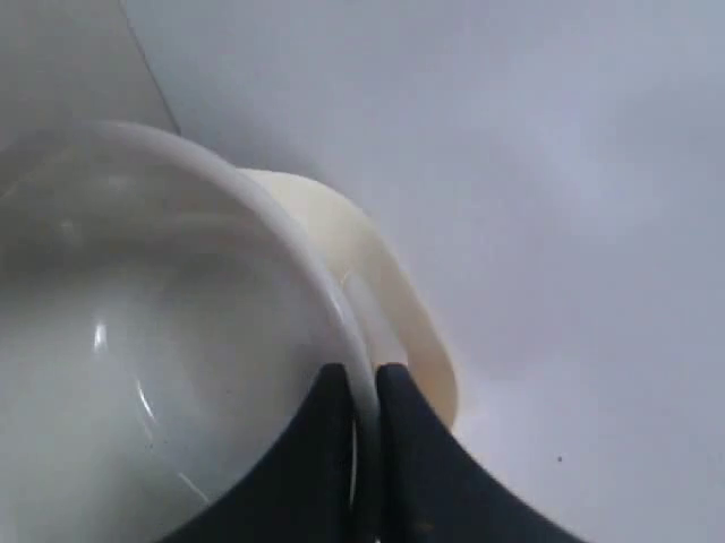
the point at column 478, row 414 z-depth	28.7 cm
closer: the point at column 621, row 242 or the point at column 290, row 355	the point at column 290, row 355
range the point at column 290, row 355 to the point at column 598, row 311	15.2 cm
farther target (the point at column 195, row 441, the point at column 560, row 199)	the point at column 560, row 199
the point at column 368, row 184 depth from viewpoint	34.3 cm
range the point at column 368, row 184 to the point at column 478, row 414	14.7 cm
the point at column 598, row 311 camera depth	24.2 cm
